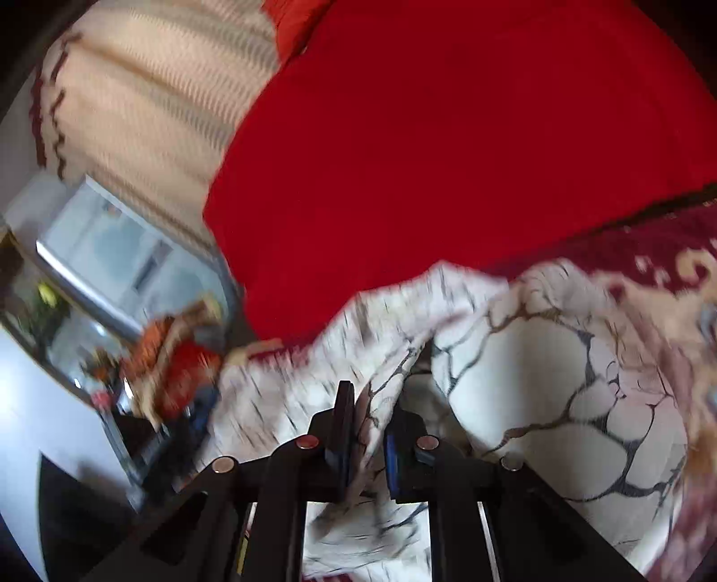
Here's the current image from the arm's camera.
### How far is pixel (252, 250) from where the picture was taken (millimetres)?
631 millimetres

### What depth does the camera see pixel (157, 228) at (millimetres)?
1006 millimetres

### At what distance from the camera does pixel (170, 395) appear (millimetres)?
694 millimetres

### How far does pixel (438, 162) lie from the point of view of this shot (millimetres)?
276 millimetres

